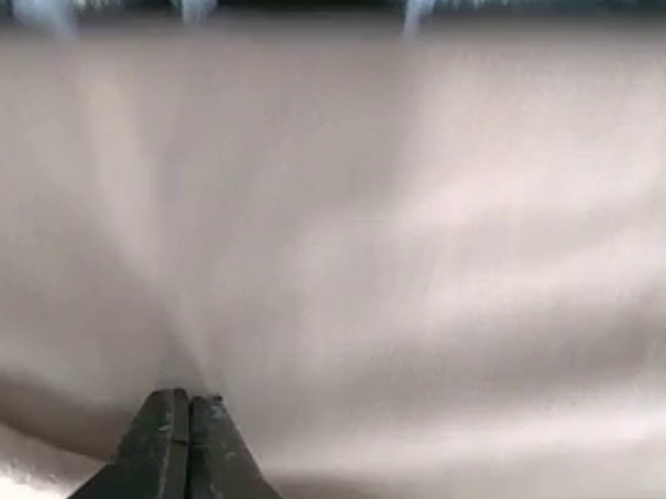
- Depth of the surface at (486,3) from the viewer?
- 4.4 inches
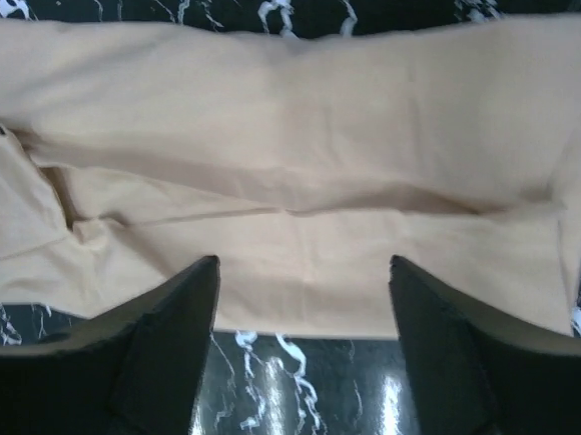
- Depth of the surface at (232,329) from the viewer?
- 13.7 inches
